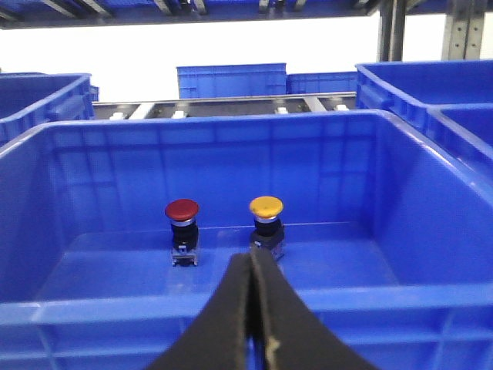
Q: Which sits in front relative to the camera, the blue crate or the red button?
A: The blue crate
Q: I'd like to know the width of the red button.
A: 3.9 centimeters
